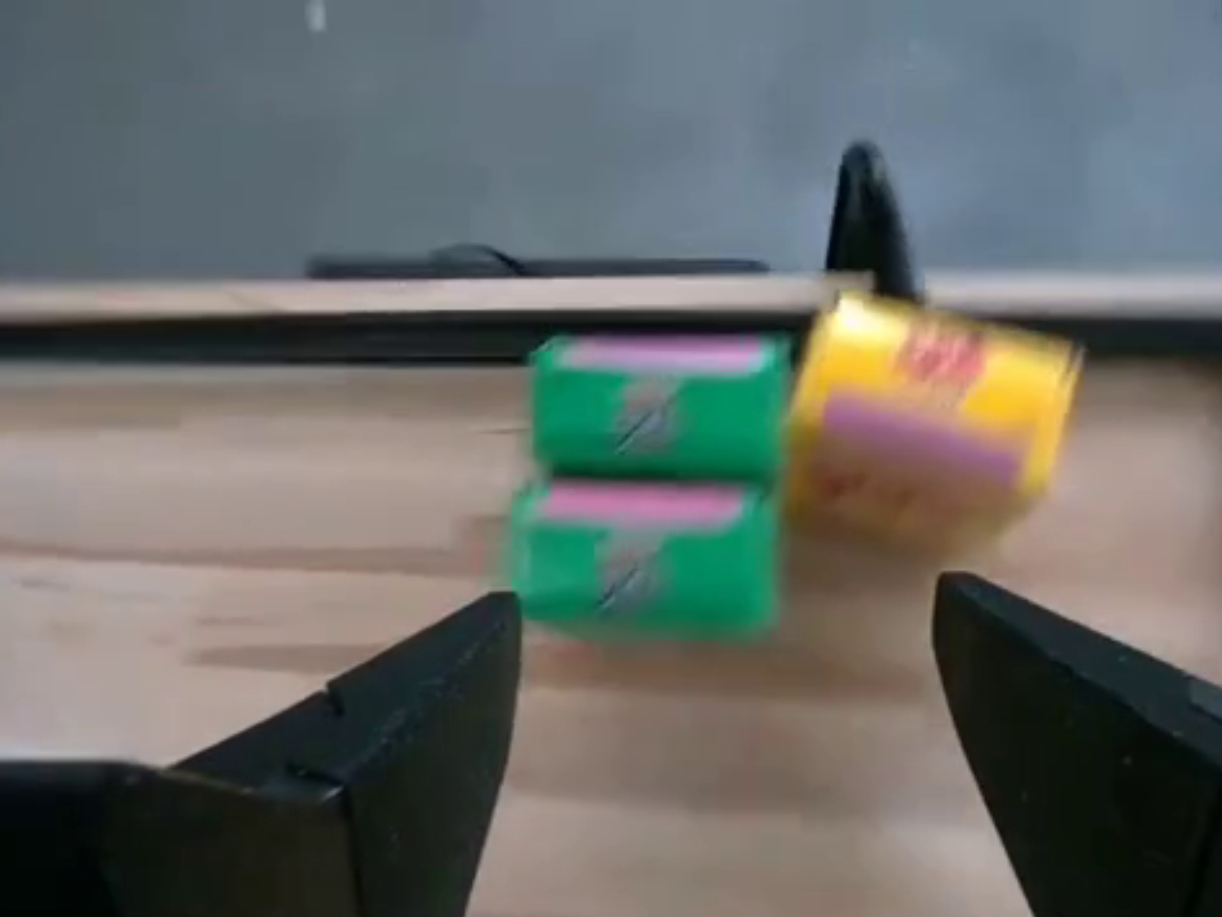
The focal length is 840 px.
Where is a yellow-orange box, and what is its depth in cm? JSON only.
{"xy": [933, 414], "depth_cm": 23.1}
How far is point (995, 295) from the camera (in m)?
0.353
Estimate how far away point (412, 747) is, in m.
0.070
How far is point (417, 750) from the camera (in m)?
0.071
